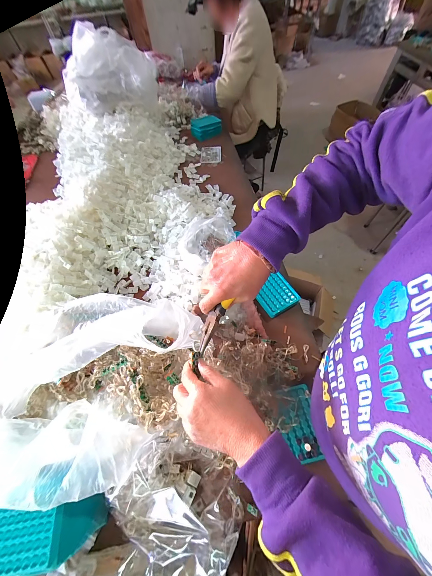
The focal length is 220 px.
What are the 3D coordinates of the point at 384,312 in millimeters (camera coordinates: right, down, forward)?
(160, 23, 210)

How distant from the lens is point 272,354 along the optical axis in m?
0.553

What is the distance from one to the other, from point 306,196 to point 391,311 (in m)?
0.152

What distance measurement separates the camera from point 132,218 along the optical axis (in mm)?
802

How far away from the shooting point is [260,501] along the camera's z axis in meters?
0.221

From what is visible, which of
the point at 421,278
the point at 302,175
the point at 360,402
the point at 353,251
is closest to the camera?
the point at 421,278

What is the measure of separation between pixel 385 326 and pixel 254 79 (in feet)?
5.184

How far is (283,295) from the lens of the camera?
61.1 cm

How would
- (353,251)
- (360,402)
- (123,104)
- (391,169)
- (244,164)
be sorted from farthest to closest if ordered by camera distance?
(244,164) → (353,251) → (123,104) → (391,169) → (360,402)

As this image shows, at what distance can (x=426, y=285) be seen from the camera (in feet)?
0.593

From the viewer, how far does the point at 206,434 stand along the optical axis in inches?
10.25

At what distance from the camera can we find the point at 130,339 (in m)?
0.382

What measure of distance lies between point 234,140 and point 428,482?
1.759m

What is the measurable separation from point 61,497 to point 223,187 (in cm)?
95.2

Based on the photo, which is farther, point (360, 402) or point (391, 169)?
point (391, 169)

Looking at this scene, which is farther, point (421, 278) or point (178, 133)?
point (178, 133)

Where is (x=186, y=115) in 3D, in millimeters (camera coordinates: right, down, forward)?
(-150, -877, 1127)

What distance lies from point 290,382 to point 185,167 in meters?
0.946

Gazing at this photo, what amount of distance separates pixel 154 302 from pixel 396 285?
558 millimetres

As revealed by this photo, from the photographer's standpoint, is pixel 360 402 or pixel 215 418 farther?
pixel 215 418

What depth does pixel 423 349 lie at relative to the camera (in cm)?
16.4

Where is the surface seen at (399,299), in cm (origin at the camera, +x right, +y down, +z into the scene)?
(16.5, 1.0, 20.0)

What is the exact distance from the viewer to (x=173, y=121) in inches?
44.35
